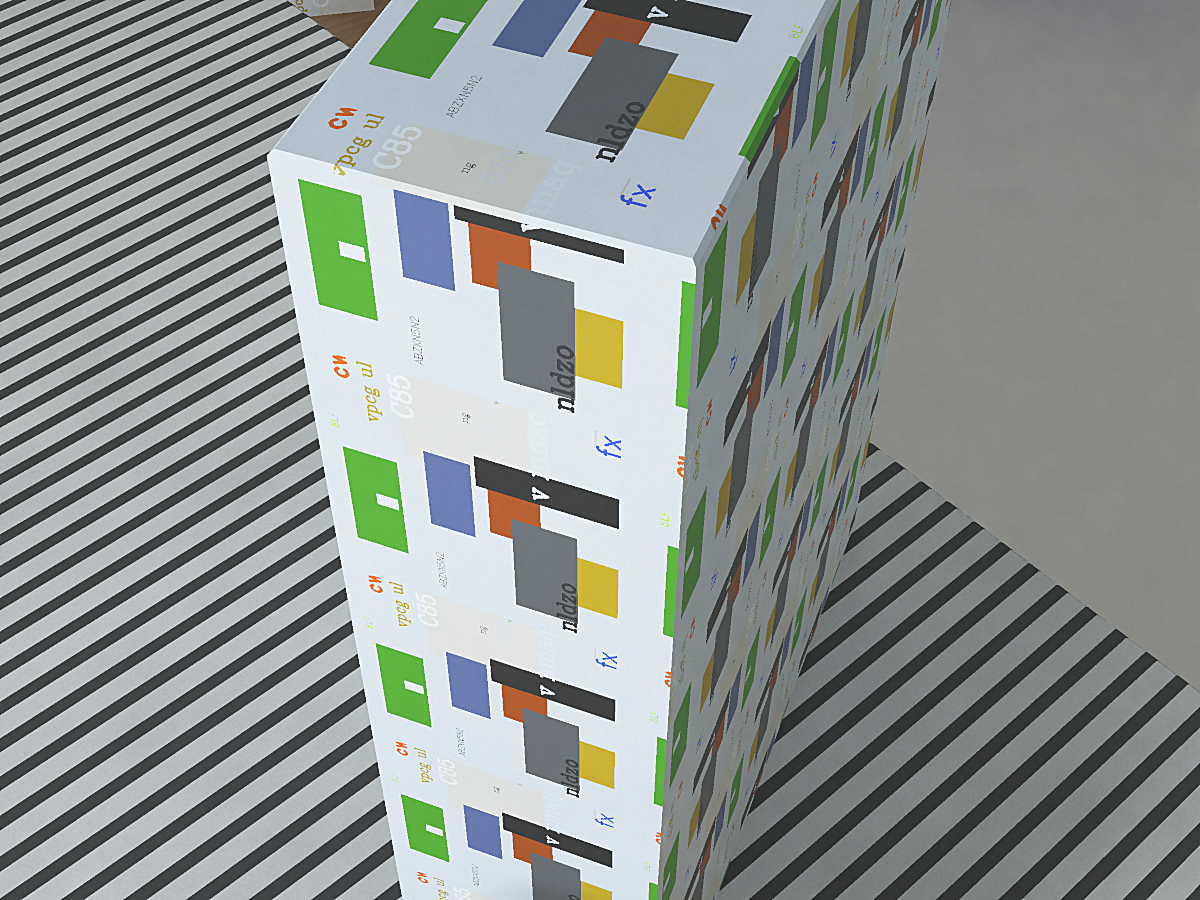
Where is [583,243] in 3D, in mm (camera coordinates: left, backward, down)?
(2, -217, -26)

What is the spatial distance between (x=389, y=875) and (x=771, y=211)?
270 millimetres

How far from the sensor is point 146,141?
662 millimetres

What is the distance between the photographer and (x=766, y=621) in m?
0.387

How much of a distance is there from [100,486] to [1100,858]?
0.323 metres

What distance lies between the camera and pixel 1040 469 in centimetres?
143.7

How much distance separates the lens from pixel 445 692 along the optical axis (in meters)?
0.313

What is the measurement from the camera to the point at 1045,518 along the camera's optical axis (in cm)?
140.2

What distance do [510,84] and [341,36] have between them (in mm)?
1127

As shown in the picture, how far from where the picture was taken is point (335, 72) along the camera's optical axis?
23.7 centimetres

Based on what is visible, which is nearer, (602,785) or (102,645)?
(602,785)

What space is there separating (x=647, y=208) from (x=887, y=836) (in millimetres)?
294

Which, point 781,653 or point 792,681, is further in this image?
point 792,681

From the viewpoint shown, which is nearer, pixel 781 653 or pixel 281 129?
pixel 781 653

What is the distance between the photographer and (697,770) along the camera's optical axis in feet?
1.135

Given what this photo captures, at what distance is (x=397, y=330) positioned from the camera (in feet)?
0.796

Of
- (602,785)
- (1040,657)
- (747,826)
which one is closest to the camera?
(602,785)

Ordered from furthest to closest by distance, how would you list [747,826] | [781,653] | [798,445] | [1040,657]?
1. [1040,657]
2. [747,826]
3. [781,653]
4. [798,445]

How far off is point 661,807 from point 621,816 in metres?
0.011

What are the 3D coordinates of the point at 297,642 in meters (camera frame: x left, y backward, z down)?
(0.090, -0.509, 0.057)

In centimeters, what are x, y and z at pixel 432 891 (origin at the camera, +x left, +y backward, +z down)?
(3.7, -38.0, 9.8)

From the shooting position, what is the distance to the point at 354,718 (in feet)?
1.615

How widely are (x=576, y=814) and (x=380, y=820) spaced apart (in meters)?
0.156
